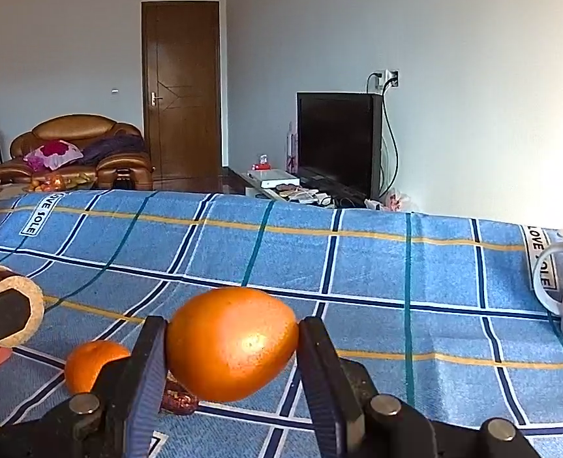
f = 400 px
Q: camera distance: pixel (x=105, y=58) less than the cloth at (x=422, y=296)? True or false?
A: False.
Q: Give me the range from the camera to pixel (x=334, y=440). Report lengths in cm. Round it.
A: 7
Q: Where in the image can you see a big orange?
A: (x=231, y=342)
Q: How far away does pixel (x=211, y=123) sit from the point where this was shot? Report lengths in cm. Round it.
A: 442
